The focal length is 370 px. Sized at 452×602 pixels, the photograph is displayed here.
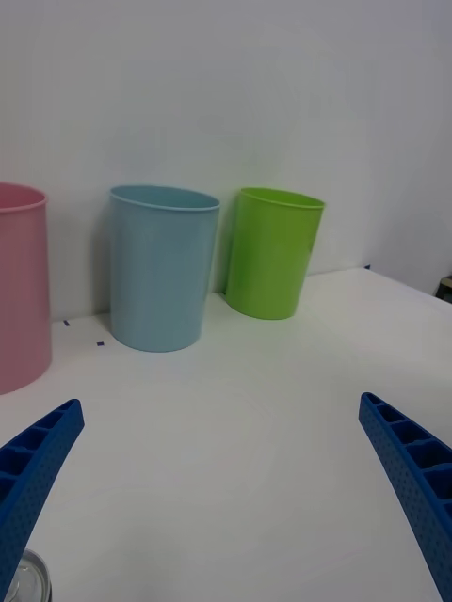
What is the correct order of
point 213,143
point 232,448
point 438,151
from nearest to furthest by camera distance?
point 232,448 → point 213,143 → point 438,151

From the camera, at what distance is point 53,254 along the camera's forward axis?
563 mm

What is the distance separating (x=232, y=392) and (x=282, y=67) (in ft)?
1.889

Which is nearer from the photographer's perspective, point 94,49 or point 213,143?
point 94,49

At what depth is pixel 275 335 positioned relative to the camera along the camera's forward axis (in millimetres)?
670

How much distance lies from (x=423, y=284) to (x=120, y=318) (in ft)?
3.996

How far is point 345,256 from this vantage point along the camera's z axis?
3.343 feet

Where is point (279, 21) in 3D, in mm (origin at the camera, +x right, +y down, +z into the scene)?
(92, -477, 620)

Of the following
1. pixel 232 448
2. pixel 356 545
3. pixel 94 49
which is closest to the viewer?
pixel 356 545

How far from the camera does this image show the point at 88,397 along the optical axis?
0.461 metres

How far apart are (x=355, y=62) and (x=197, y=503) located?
840 mm

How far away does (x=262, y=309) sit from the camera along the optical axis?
71.2 cm

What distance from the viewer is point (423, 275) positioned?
4.417ft

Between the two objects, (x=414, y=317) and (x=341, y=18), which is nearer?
(x=341, y=18)

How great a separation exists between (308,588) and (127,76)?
2.056ft

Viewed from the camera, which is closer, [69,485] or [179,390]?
[69,485]

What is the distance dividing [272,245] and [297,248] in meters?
0.045

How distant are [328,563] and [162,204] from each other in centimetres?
52.4

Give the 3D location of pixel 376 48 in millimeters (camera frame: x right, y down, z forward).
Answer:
(315, -530, 762)

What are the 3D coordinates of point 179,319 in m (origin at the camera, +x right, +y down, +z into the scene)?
(-0.068, 0.025, 0.557)

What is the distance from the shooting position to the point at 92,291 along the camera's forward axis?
628 mm

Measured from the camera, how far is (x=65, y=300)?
60.5cm

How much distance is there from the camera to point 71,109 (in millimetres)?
498
